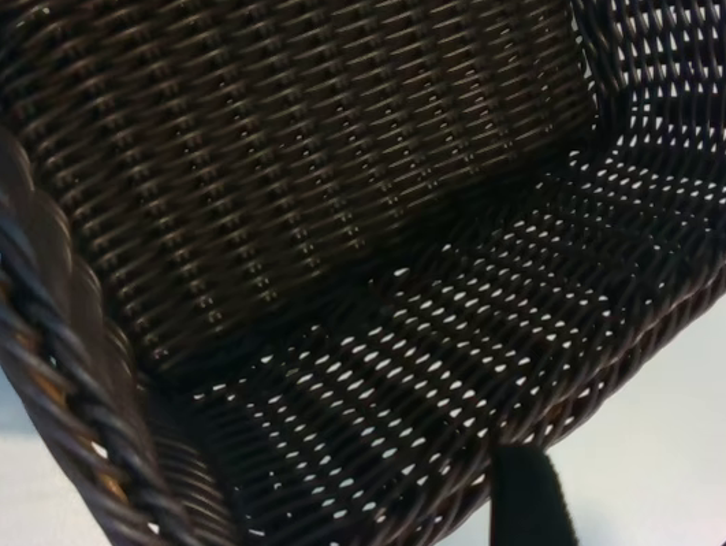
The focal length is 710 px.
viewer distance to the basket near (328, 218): 319 mm
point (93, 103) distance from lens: 255 mm
